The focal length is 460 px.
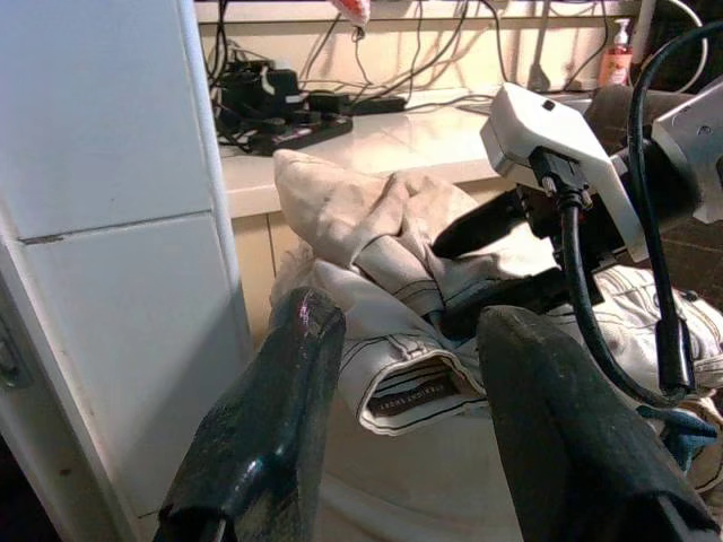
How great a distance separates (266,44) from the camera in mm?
863

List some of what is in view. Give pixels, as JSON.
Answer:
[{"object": "labelled waistband", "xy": [414, 388]}]

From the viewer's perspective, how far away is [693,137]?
0.677 ft

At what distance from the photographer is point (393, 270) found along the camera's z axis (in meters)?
0.277

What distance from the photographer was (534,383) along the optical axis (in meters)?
0.071

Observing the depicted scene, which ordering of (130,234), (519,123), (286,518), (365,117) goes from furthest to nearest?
1. (365,117)
2. (130,234)
3. (519,123)
4. (286,518)

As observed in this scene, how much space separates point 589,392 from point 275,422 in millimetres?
44

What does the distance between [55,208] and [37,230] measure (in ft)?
0.057

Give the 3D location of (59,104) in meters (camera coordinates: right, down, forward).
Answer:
(-0.162, -0.088, 0.243)

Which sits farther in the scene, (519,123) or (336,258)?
(336,258)

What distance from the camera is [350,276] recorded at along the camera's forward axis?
0.925 feet

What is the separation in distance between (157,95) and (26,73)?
0.060 m

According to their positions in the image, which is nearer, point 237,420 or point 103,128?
point 237,420

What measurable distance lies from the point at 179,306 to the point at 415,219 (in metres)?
0.180

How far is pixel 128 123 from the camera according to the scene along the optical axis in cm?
26.2

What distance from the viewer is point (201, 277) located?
1.075 ft

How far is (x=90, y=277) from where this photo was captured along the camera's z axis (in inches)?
11.58

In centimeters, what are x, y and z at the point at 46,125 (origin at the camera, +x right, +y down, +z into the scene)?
(-17.0, -7.7, 24.5)
